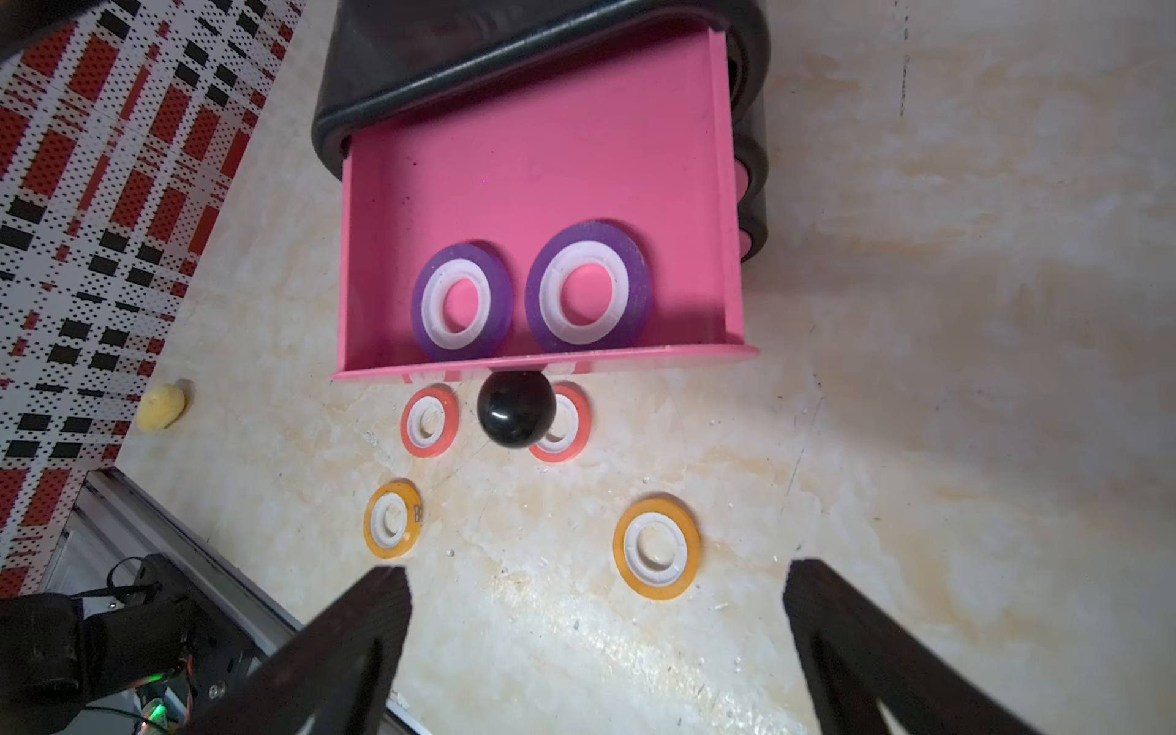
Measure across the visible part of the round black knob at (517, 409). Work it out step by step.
Real size ≈ 3.0 cm
Edge pixels: (476, 409), (555, 409)
Apparent size = 555 - 476 = 79 px
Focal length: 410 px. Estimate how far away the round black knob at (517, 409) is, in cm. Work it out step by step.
Depth = focal length × real size / apparent size = 410 × 3.0 / 79 = 15.6 cm
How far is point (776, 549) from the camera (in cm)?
24.0
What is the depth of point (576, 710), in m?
0.26
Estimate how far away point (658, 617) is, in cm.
25.4
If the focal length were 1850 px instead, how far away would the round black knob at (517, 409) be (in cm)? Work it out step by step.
Depth = focal length × real size / apparent size = 1850 × 3.0 / 79 = 70.3 cm
